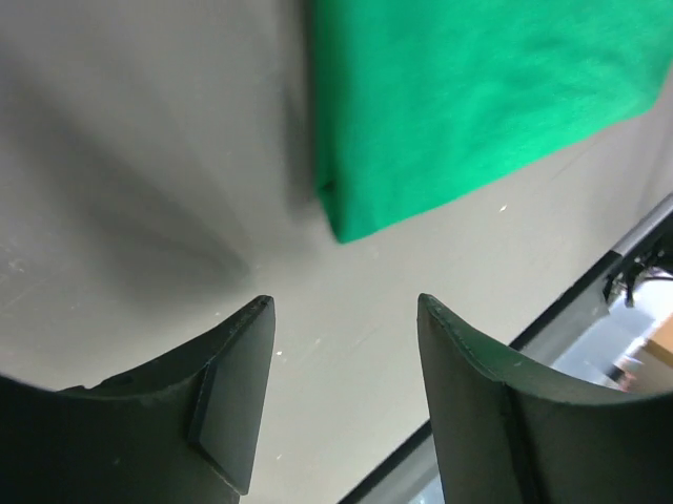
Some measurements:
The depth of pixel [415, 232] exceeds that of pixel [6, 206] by 102 millimeters.
